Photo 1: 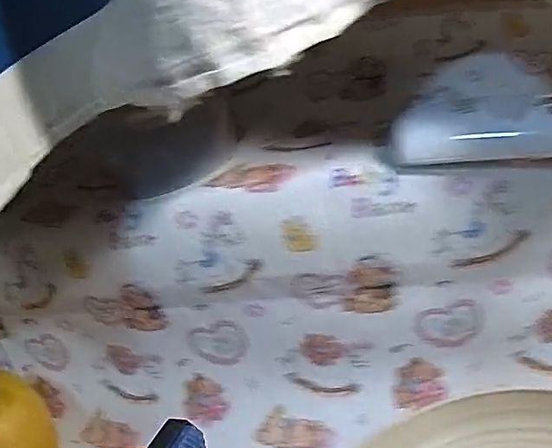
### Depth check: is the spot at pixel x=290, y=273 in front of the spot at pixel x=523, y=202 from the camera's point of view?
no

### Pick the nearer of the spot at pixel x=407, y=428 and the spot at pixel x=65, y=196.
the spot at pixel x=407, y=428

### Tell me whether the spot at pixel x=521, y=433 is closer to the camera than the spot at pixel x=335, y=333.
yes

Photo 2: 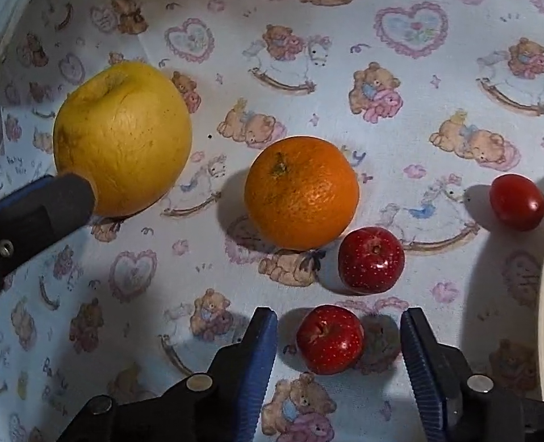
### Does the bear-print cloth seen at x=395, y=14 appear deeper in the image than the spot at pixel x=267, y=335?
yes

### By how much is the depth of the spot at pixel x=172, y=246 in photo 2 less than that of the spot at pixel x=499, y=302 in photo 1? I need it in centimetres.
7.0 centimeters

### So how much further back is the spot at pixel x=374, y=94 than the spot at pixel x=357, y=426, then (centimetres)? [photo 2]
about 6.6 centimeters

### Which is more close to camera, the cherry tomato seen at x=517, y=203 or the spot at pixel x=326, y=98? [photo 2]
the cherry tomato seen at x=517, y=203

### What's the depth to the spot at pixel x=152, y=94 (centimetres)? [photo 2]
about 17.0 centimeters

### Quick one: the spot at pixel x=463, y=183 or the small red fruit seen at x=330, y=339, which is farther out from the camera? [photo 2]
the spot at pixel x=463, y=183

